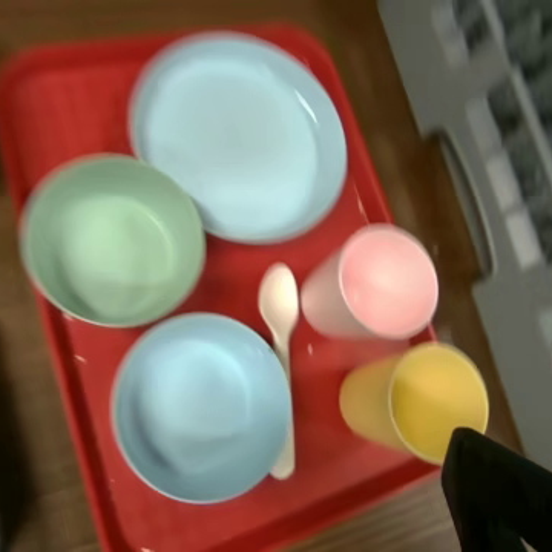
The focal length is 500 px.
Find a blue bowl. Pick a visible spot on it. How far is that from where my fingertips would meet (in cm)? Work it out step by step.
Where the fingertips would meet: pixel (203, 453), depth ≈ 9.5 cm
Blue bowl: pixel (201, 404), depth ≈ 36.5 cm
Forward = object depth - fingertip depth = 36.5 - 9.5 = 27.0 cm
Right of the fingertips ≈ -0.4 cm
Down from the fingertips ≈ 5.9 cm
Straight-line distance = √(forward² + right² + down²) = √(27.0² + (-0.4)² + 5.9²) = 27.6 cm
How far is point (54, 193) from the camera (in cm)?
34.1
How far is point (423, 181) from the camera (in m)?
0.47
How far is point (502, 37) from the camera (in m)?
0.40
